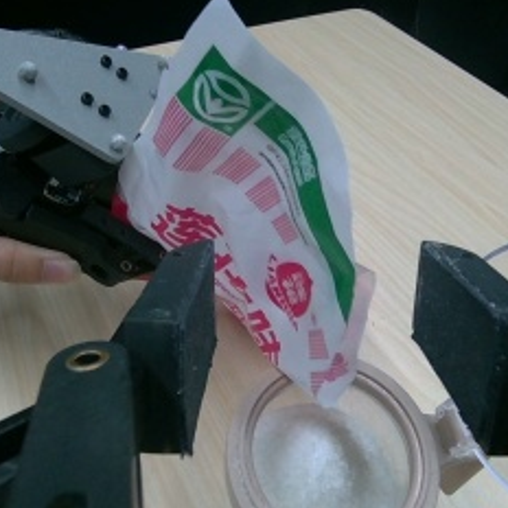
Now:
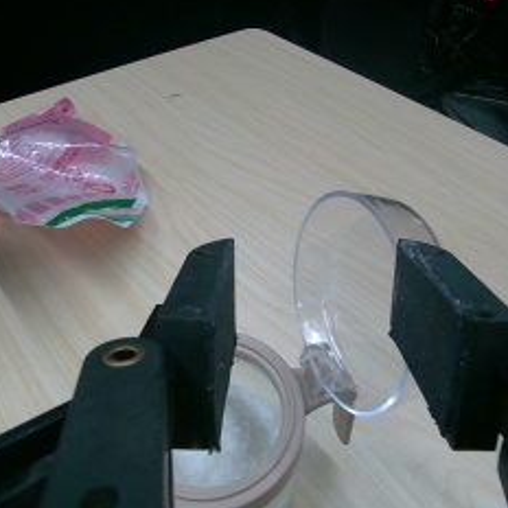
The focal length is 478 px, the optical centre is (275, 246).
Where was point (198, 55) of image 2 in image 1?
[302, 30]
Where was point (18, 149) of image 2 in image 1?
hidden
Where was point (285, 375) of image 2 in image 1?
[416, 419]
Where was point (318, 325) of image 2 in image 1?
hidden
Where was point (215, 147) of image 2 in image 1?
hidden
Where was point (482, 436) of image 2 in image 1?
on the gripper
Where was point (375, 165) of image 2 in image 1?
[485, 178]
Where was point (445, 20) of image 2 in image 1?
out of view
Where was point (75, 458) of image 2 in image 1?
on the gripper
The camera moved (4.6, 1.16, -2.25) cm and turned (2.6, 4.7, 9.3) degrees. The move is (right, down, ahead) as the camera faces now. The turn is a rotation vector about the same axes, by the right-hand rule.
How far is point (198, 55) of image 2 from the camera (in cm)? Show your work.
Match in image 1: (302, 30)
Lens distortion: small
With the camera's turn undone = (302, 30) rotated by (-2.6, -4.7, -9.3) degrees = (230, 57)
Shift in x = 230 - 198 = 32 px
Pixels from centre = 230 - 275 = -45 px
Depth = (focal length * move right - pixels from centre * move ahead) / shift = (478 * 4.6 - (-45) * (-2.25)) / 32 = (2198.8 - 101.25) / 32 = 2097.55 / 32 = 65.5 cm
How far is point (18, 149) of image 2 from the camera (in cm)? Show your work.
Match in image 1: hidden, so can't triangulate
Estimated depth: about 39.7 cm
